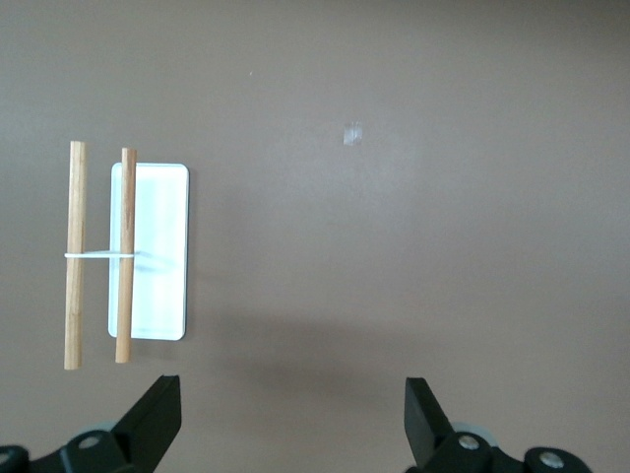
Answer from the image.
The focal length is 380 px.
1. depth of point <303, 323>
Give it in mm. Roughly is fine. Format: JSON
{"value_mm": 515}
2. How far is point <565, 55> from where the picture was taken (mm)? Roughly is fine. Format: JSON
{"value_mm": 490}
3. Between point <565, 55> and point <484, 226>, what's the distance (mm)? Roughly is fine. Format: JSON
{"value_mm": 243}
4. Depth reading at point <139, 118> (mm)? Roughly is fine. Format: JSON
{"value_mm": 520}
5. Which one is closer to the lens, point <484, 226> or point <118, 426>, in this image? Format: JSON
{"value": "point <118, 426>"}
